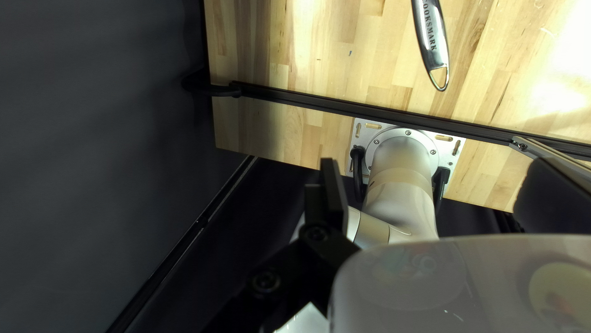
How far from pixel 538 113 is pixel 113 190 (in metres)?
0.681

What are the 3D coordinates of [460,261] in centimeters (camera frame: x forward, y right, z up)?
(7.3, 3.7, -2.0)

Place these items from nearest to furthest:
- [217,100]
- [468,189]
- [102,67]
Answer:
[102,67] → [468,189] → [217,100]

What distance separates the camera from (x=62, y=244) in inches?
18.55

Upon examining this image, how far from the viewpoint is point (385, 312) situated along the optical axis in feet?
0.212

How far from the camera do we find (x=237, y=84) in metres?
0.604

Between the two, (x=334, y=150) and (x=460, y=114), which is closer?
(x=460, y=114)

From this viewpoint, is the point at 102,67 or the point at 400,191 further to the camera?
the point at 102,67

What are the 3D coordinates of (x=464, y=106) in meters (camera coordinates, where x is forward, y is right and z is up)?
(0.517, 0.268, 0.102)

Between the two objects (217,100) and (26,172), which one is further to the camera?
(217,100)

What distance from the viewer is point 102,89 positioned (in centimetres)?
48.3

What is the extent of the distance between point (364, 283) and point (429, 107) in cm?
52.2

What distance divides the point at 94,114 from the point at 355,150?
42.5 centimetres

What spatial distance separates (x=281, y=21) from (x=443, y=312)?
54.4 cm

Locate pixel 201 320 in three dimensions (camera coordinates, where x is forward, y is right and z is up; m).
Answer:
(0.689, -0.197, -0.314)

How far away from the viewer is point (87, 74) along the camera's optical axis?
45.4 centimetres

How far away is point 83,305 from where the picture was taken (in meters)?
0.533

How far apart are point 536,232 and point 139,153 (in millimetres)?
594

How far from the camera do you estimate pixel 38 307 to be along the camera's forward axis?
1.487ft

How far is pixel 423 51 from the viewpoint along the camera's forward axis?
33.6cm

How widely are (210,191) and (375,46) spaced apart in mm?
592

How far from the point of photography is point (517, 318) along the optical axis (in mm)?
60

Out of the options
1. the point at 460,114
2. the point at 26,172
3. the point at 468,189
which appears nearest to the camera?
the point at 26,172
